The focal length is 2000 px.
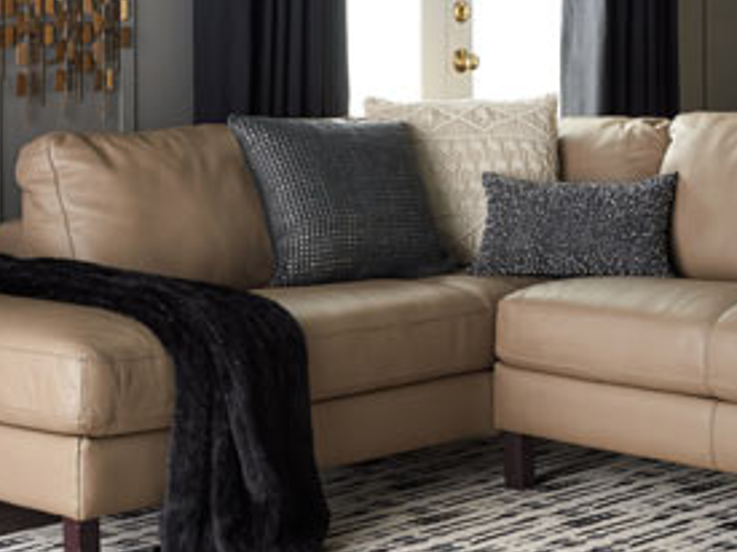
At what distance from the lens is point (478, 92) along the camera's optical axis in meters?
6.23

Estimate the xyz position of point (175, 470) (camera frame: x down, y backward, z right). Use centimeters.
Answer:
(38, -389, -38)

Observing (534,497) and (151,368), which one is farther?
(534,497)

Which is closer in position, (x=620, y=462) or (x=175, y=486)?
(x=175, y=486)

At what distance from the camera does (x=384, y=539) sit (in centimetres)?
419

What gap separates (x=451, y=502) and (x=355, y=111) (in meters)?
1.62

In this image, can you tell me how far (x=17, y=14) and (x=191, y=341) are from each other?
54.1 inches

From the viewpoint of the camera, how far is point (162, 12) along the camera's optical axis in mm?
5256

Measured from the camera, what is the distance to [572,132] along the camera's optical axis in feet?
17.2

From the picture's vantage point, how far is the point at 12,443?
3.91 m

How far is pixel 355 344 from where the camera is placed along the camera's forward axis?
4310 millimetres

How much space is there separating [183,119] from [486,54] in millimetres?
1277

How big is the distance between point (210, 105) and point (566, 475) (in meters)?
1.38

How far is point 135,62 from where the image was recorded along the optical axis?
17.1 feet

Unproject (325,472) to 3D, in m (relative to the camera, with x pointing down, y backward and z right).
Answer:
(0.47, -4.81, -0.10)

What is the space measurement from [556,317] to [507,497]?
0.44 meters

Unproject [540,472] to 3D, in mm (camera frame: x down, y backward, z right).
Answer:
(476, -4819, 415)

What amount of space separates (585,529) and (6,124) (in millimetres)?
1777

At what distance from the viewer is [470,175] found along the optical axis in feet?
16.6

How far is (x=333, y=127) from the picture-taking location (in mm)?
4922
